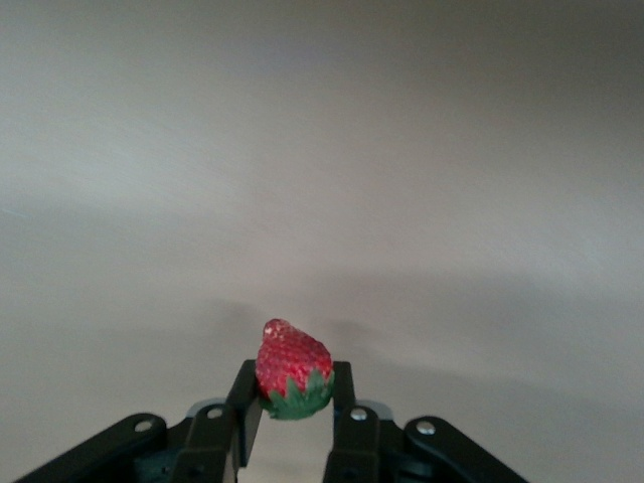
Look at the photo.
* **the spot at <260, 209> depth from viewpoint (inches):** 7.6
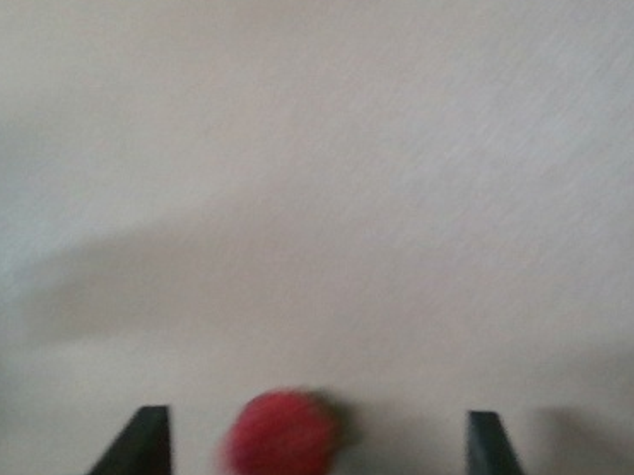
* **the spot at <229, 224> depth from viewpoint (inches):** 9.4
